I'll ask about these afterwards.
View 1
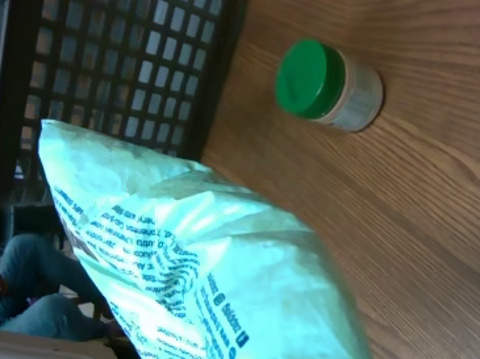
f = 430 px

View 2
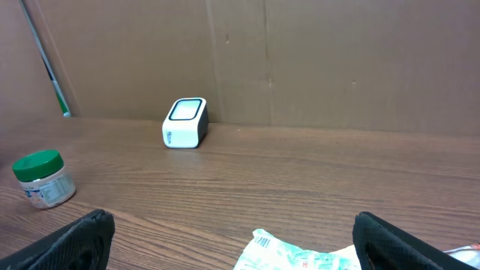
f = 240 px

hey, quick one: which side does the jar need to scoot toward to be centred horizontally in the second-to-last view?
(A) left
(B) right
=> (A)
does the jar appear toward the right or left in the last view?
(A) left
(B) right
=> (A)
